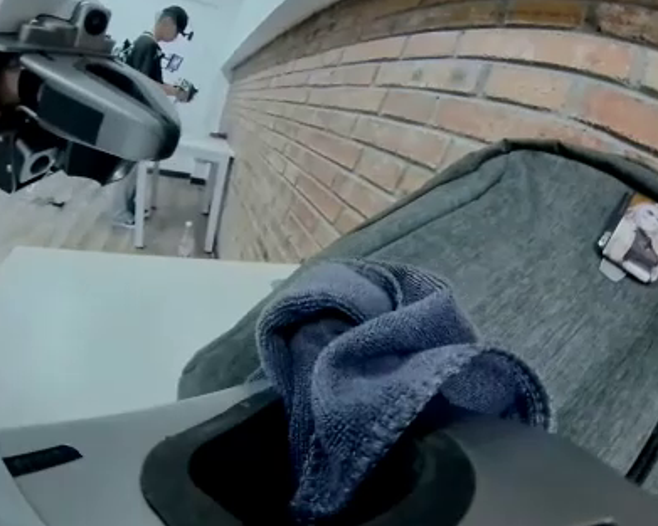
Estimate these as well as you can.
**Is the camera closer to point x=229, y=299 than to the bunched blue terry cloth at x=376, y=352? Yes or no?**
no

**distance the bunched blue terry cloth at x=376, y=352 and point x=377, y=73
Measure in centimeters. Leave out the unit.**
54.3

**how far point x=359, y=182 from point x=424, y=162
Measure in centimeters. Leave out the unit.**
14.7

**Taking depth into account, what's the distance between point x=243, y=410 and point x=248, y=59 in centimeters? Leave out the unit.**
234.0

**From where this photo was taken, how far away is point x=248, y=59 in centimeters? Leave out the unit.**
161.7

